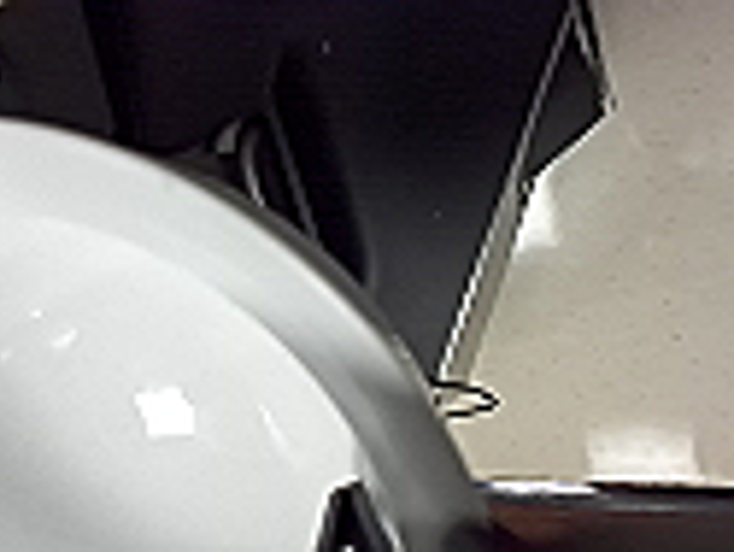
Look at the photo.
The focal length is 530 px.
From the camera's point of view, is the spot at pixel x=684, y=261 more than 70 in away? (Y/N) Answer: N.
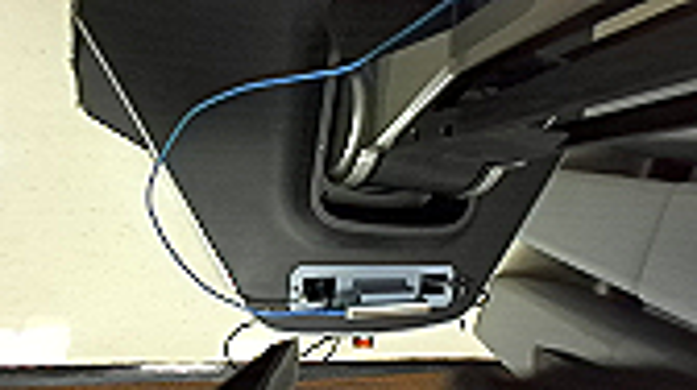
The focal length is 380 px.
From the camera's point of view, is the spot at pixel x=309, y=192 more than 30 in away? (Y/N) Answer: N.
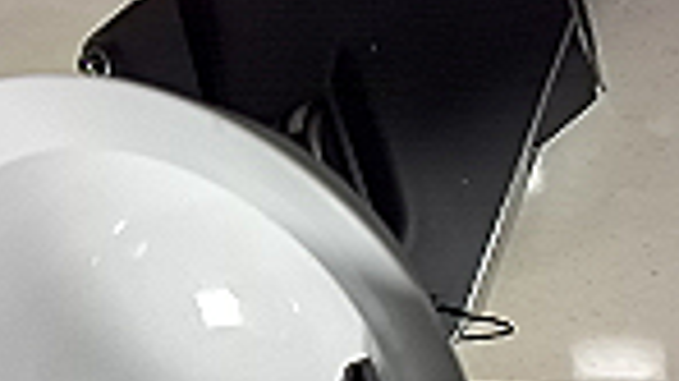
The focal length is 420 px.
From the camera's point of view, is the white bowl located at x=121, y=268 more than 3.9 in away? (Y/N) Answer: Y.
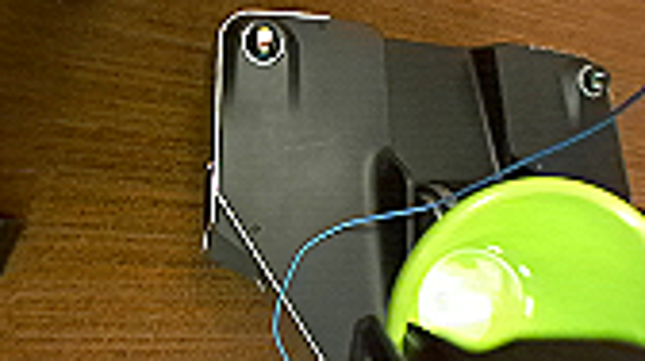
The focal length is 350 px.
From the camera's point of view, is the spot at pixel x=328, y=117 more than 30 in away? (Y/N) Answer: N.
